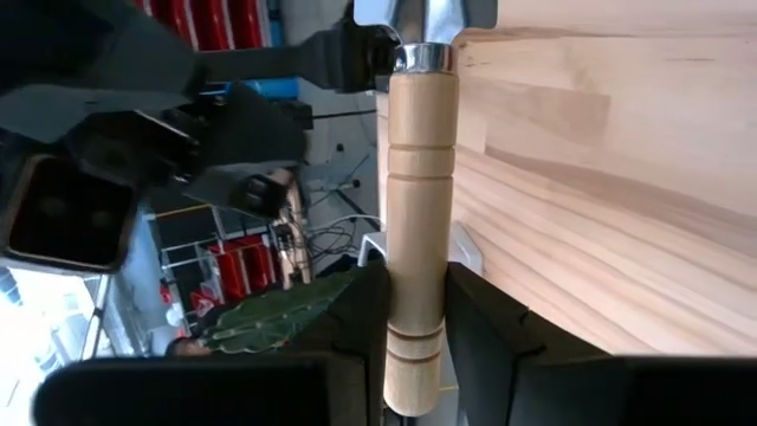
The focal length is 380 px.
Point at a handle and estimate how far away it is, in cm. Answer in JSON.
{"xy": [424, 92], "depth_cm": 8.6}
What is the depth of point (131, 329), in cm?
514.2
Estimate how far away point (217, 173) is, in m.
0.170
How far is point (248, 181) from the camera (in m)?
0.198
